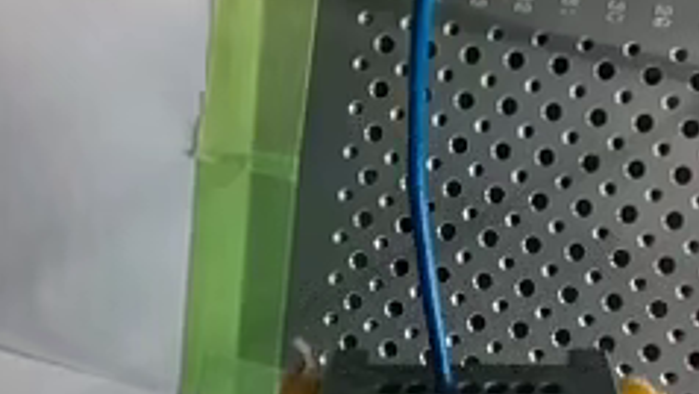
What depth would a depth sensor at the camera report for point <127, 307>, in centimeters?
approximately 45.6cm

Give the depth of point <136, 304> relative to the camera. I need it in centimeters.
approximately 45.5cm

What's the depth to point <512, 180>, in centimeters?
approximately 39.7cm

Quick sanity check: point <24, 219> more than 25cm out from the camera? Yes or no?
yes

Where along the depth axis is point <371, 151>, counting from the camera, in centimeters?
approximately 41.5cm

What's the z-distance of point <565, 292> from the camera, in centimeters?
approximately 39.6cm

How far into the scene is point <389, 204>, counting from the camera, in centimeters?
approximately 41.9cm

